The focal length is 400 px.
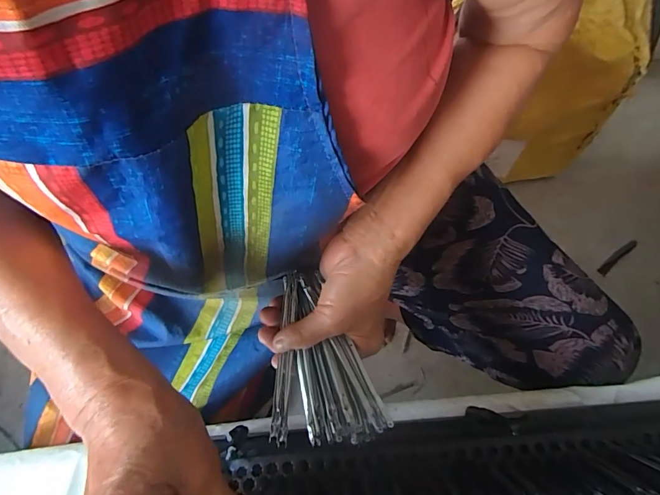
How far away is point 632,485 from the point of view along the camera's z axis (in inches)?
10.16

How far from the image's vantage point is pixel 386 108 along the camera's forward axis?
22.4 cm

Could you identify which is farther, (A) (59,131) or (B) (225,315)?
(B) (225,315)

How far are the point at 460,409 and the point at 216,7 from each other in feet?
1.269

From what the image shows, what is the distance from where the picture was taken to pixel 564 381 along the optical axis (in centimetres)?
41.5

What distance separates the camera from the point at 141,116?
15.7cm

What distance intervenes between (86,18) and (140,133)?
0.146ft

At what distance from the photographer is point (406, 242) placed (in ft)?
0.997

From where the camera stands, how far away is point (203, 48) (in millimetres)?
159

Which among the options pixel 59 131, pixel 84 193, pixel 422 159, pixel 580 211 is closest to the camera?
pixel 59 131

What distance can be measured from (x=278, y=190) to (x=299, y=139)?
42 millimetres

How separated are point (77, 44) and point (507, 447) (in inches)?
13.86

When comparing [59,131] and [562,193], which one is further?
[562,193]

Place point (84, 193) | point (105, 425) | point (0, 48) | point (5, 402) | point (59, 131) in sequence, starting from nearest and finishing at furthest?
point (0, 48), point (59, 131), point (84, 193), point (105, 425), point (5, 402)

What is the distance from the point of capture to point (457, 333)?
0.455 metres

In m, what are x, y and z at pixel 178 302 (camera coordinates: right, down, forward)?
(-0.150, 0.054, 0.400)

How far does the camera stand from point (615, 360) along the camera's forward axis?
0.399m

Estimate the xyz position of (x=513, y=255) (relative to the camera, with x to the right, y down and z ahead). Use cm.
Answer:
(18.2, 0.8, 40.2)

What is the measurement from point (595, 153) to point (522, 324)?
3.295 ft

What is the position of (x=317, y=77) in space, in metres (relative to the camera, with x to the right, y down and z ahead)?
(-0.006, -0.076, 0.181)

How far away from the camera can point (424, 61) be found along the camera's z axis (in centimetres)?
22.8

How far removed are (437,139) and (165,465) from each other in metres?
0.268

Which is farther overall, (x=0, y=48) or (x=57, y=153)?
(x=57, y=153)
